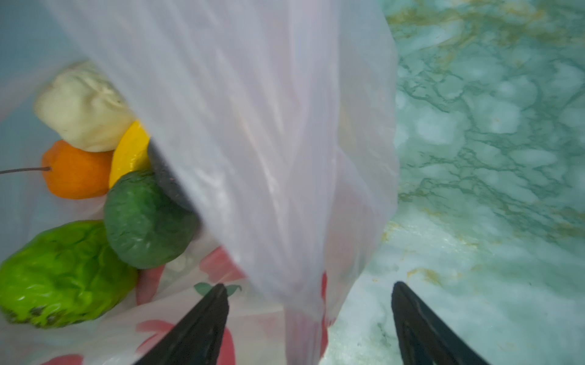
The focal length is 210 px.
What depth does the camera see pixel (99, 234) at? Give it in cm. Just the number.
15.8
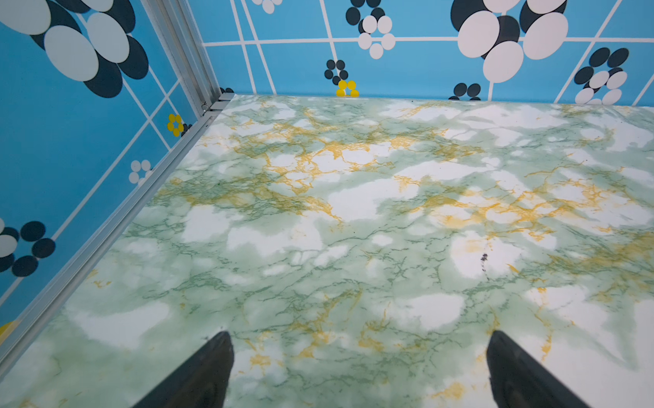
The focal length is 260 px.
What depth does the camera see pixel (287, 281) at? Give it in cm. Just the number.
20.9
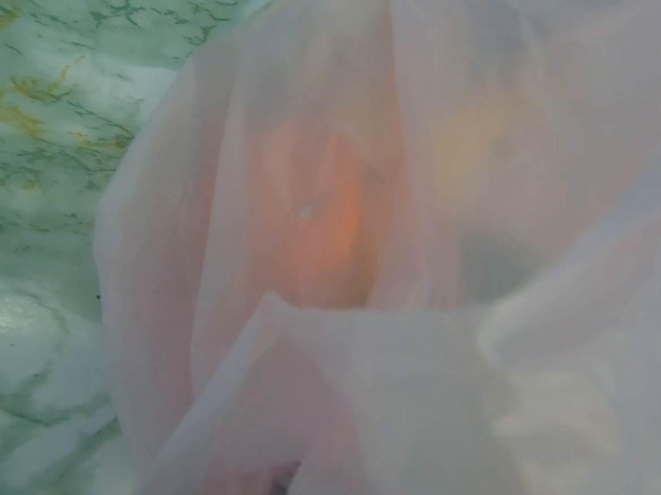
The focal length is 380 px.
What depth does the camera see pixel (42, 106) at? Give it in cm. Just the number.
11.7
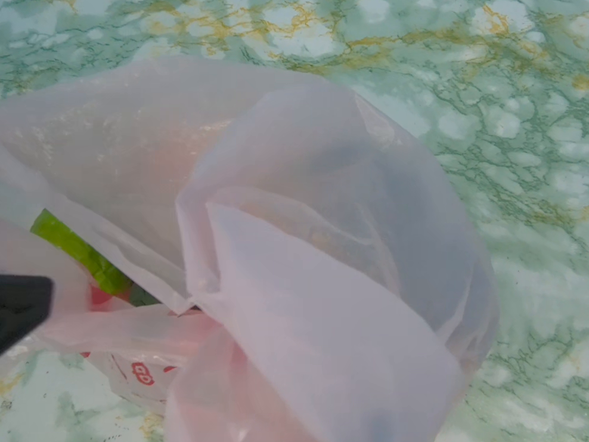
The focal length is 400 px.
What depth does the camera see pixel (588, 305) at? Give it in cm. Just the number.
24.0
